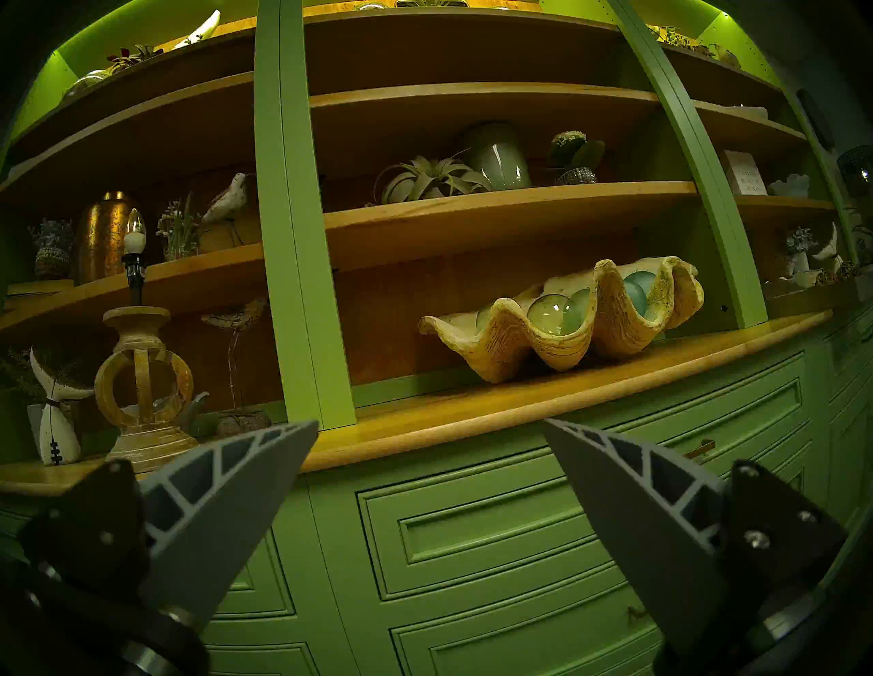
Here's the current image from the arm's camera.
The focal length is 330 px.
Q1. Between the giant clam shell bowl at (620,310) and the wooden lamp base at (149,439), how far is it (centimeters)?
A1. approx 69.4cm

